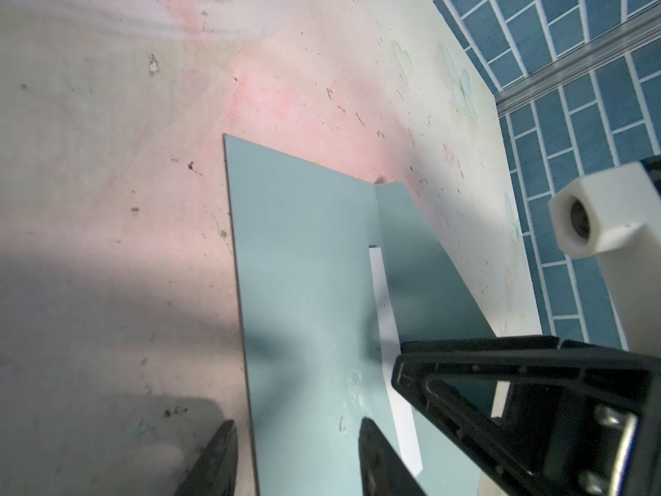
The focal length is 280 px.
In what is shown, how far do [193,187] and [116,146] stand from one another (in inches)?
1.03

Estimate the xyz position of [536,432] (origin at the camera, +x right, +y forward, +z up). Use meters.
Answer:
(0.078, 0.112, -0.066)

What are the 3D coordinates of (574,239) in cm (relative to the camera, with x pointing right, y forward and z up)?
(12.0, 15.7, 0.3)

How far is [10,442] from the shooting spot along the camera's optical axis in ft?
0.172

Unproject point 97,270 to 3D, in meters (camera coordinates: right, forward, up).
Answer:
(-0.069, 0.073, -0.006)

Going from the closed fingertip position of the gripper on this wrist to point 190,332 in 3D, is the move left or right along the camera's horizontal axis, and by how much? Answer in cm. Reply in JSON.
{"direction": "left", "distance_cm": 3.6}

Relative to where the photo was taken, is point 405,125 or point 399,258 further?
point 405,125

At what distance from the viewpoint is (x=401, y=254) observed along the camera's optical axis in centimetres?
18.4

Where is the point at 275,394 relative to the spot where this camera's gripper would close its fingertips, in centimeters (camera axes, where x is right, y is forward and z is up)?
(-0.9, 1.7, 0.3)

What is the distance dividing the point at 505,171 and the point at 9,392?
653 millimetres

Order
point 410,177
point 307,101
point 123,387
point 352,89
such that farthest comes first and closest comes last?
point 410,177
point 352,89
point 307,101
point 123,387

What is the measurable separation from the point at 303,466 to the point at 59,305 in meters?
0.102

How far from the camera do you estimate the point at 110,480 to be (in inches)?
2.51

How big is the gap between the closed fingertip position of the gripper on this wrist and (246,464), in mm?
23

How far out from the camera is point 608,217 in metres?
0.135

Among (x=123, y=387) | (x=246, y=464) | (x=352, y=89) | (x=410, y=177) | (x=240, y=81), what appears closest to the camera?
(x=123, y=387)

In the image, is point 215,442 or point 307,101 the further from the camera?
point 307,101

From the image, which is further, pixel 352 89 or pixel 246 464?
pixel 352 89

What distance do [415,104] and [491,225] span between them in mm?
207

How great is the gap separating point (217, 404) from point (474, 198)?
0.372 m

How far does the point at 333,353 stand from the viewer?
132 millimetres

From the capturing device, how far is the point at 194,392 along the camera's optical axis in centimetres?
8.5

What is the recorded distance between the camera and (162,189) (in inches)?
3.66

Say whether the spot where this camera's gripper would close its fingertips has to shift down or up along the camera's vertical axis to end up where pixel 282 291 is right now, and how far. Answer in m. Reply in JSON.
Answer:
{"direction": "up", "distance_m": 0.040}

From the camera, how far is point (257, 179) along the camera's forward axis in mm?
125

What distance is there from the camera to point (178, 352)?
0.084 m

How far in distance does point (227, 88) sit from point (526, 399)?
17.4 centimetres
